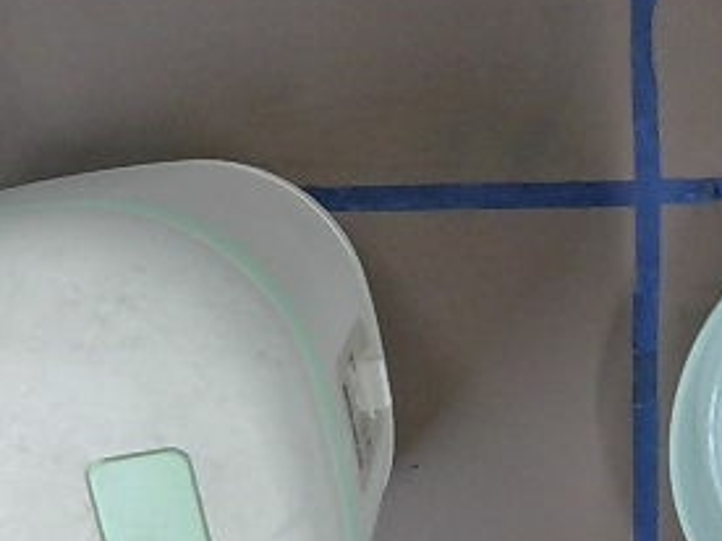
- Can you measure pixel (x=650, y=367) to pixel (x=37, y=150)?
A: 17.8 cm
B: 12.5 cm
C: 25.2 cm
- C
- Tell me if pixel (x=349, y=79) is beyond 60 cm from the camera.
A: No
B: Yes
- A
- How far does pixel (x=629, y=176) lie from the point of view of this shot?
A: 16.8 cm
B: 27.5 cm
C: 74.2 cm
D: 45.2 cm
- D
